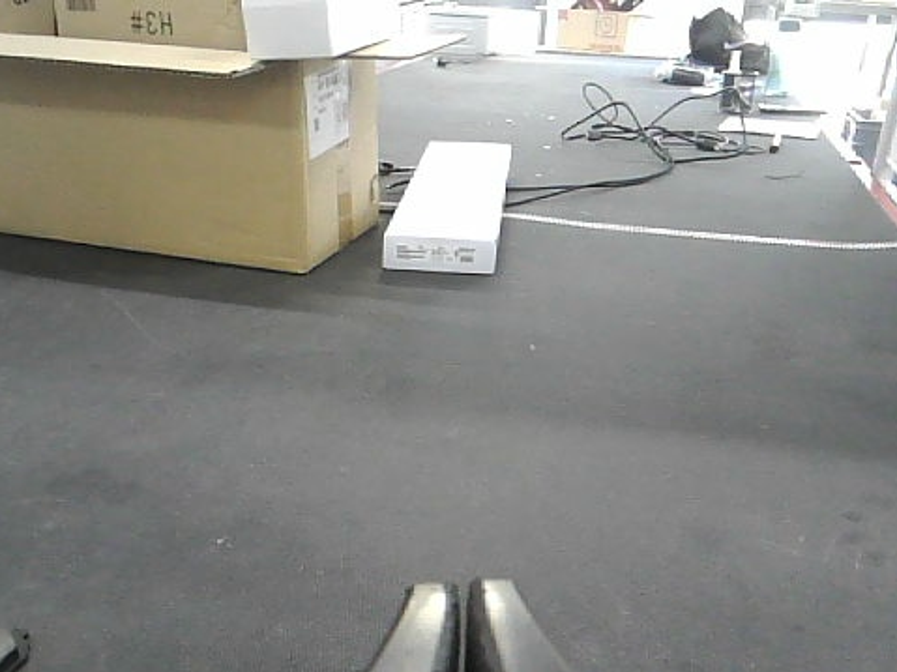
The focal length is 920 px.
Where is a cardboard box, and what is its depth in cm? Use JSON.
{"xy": [270, 29], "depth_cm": 92.6}
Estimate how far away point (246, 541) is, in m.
0.620
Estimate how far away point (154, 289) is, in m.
1.043
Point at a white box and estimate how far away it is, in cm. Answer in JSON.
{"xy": [446, 225], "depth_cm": 113.8}
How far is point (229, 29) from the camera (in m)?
1.015
